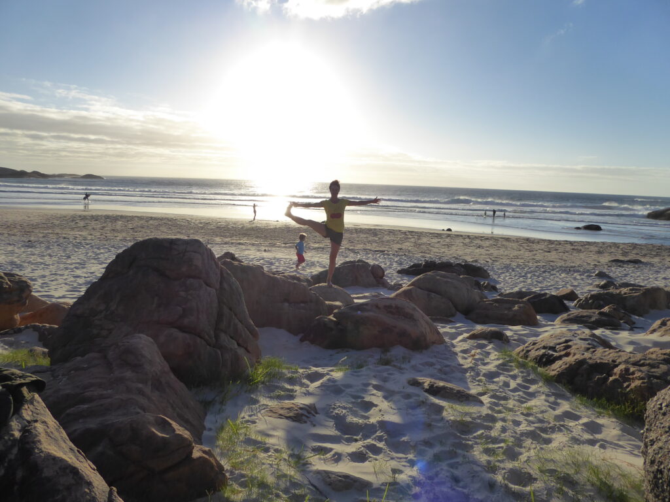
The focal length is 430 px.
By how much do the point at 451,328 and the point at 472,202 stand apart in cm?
6412

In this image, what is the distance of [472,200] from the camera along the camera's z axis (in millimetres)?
72688

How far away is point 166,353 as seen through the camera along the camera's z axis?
13.8 feet

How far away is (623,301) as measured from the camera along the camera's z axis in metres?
9.16

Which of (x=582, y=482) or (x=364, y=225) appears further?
(x=364, y=225)

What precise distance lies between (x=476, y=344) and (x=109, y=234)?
18.0 m

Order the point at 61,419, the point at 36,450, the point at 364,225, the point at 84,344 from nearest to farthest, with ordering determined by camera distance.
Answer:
1. the point at 36,450
2. the point at 61,419
3. the point at 84,344
4. the point at 364,225

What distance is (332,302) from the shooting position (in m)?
7.66

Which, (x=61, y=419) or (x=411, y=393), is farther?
(x=411, y=393)

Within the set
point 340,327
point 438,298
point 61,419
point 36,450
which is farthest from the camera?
point 438,298

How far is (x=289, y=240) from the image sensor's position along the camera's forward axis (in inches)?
850

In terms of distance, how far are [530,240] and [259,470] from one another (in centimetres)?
2523

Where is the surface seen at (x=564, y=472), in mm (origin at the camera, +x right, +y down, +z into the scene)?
(1702, 1644, 3170)

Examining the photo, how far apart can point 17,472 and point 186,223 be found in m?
26.1

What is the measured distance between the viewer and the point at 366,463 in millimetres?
3223

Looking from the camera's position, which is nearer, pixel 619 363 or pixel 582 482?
pixel 582 482

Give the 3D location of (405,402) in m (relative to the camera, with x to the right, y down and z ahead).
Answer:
(0.70, 1.50, 4.22)

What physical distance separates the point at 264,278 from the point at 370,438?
11.7 ft

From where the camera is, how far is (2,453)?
1.73 m

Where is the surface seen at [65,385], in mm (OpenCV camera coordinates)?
(-1963, 978, 3115)

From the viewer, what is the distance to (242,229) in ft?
84.0

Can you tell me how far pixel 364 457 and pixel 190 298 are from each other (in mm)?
2435

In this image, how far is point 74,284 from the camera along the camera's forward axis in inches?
367
